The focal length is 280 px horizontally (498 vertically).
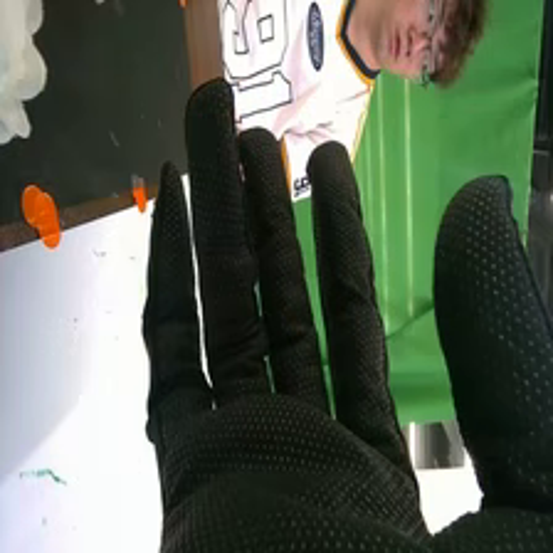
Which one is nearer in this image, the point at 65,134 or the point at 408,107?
the point at 65,134

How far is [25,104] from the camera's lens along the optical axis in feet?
0.484

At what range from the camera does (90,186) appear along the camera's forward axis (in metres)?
0.183

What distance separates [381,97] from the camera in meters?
1.182

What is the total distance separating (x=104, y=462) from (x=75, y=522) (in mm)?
24

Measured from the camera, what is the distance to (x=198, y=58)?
353 mm

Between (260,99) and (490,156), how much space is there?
102.6cm

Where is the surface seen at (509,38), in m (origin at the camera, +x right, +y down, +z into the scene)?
(0.912, -0.526, 1.094)

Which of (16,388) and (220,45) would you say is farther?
(220,45)

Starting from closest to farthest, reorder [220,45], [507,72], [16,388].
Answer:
[16,388] → [220,45] → [507,72]

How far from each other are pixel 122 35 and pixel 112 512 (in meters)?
0.200

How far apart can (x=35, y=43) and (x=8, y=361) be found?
9.8cm

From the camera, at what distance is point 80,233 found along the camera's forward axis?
17.4cm

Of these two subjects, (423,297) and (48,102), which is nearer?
(48,102)

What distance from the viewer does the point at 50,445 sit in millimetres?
152

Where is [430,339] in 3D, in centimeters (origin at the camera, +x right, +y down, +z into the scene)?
(71.3, 17.2, 130.4)

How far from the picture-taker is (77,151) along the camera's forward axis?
0.175m

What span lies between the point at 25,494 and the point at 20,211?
8.1cm

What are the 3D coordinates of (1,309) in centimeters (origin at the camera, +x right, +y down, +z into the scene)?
(-13.3, 1.0, 13.3)

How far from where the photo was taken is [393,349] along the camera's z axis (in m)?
1.345

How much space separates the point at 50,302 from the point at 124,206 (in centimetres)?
6.9

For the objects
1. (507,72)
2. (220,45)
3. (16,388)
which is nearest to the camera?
(16,388)

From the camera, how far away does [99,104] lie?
0.638 feet
